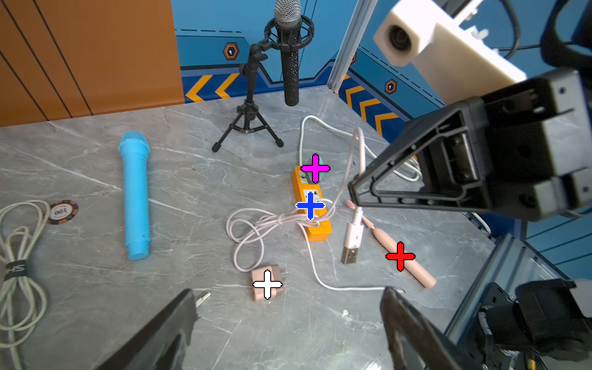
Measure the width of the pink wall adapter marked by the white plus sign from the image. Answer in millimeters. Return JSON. {"result_mm": 47}
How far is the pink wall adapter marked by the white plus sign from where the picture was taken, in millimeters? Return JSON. {"result_mm": 317}
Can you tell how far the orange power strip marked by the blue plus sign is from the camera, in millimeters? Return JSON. {"result_mm": 421}
